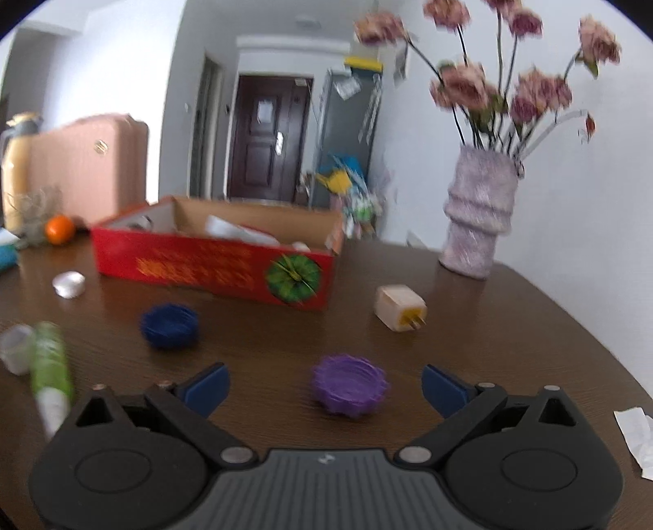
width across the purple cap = 5 centimetres
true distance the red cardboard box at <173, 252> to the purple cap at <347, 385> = 24 centimetres
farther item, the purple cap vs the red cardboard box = the red cardboard box
